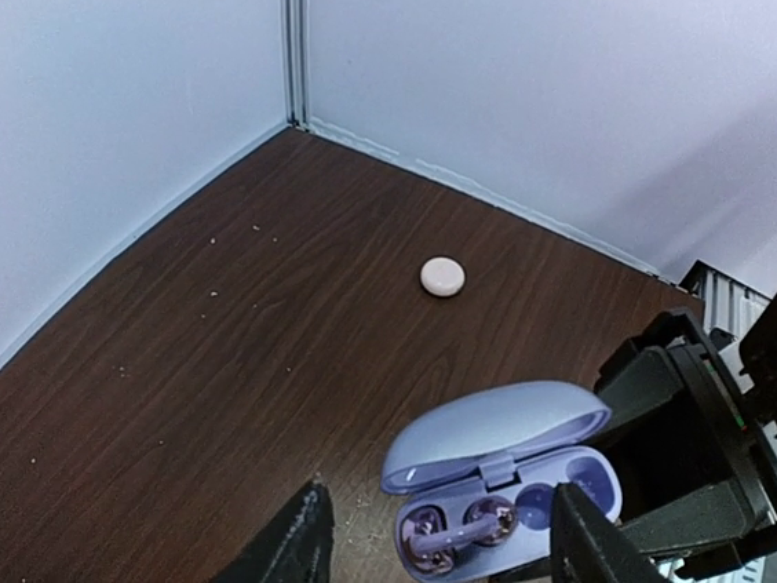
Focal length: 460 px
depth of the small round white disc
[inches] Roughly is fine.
Maybe 21 inches.
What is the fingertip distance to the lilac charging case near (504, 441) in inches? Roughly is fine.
The fingertips are 1 inch from the lilac charging case.
